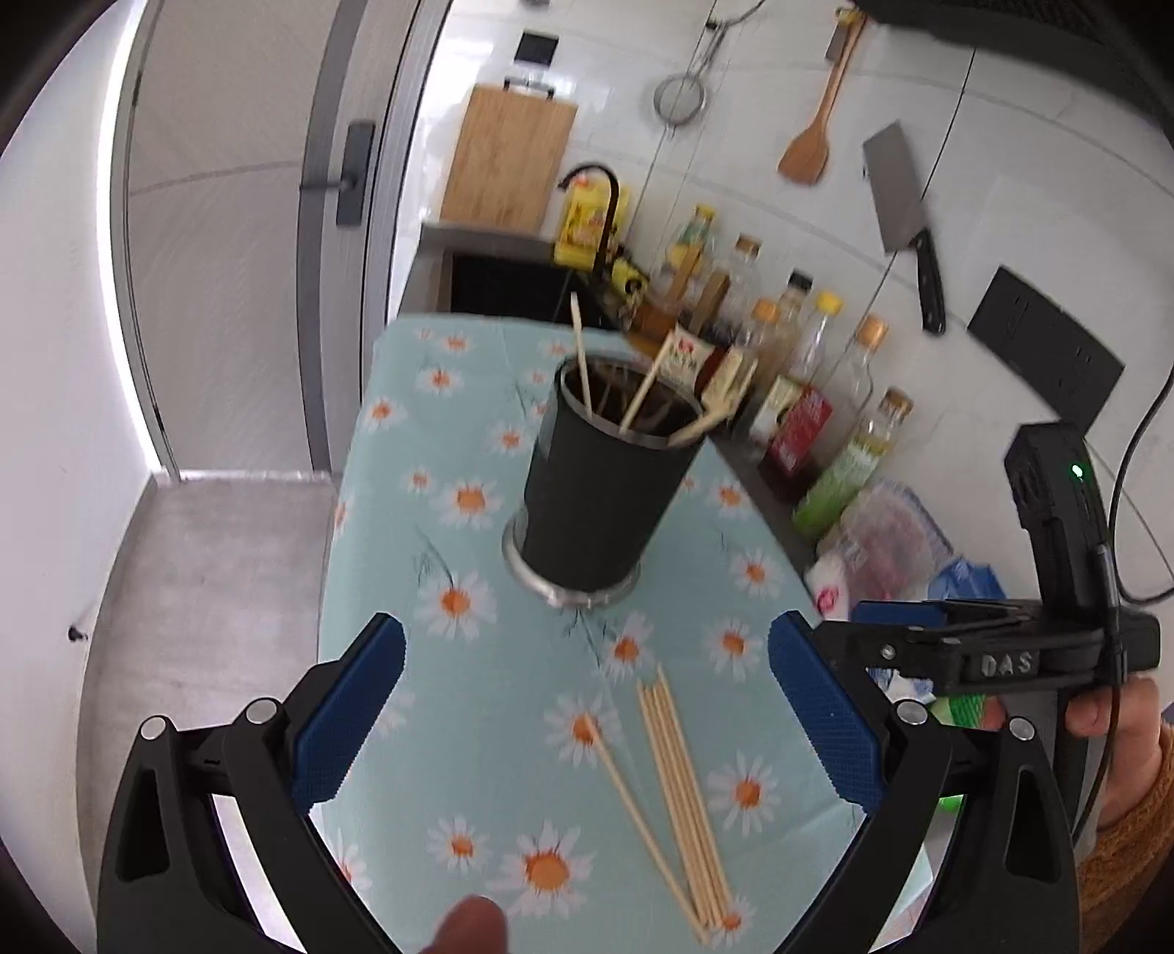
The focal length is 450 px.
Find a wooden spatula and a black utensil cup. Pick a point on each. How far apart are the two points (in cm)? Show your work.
Wooden spatula: at (805, 160), depth ≈ 49.0 cm
Black utensil cup: at (601, 488), depth ≈ 27.7 cm
Difference in the image plane ≈ 58.9 cm
Depth difference = 49.0 - 27.7 = 21.3 cm
Distance = √(difference in the image plane² + depth difference²) = √(58.9² + 21.3²) = 62.6 cm
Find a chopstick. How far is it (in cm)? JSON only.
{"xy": [596, 740], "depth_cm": 27.5}
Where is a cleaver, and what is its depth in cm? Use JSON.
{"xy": [890, 166], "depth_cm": 35.8}
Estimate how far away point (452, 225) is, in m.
0.930
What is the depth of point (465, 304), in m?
1.013
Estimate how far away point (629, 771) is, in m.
0.263
